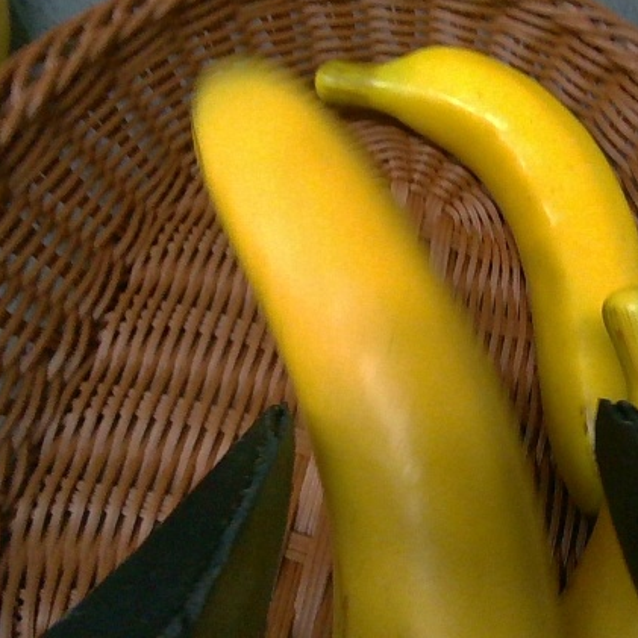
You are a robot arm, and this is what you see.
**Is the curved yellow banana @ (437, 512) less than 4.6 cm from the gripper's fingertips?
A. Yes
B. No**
A

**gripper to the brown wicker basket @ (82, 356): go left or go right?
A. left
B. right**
A

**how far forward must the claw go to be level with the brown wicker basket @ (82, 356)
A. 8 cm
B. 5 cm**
A

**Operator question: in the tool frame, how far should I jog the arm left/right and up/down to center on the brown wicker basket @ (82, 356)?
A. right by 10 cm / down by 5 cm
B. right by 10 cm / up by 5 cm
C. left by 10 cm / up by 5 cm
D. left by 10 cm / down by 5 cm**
D

